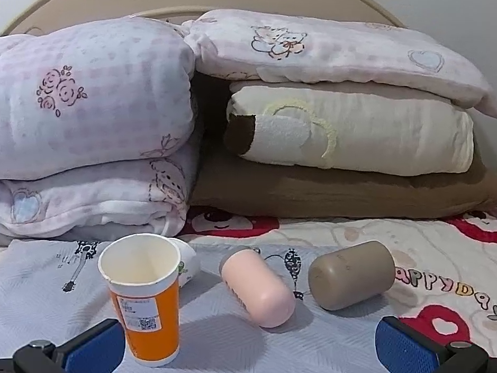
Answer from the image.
(1) So if the brown cup at pixel [351, 281] were to go to where the pink cup at pixel [260, 289] is, what's that move in the camera's left/right, up/down and forward/back? [inches]
Solution: left: 4.6 / down: 0.3 / back: 0.4
(2) Is a finger opening of 5 in wide enough for the pink cup at pixel [260, 289]?
Solution: Yes.
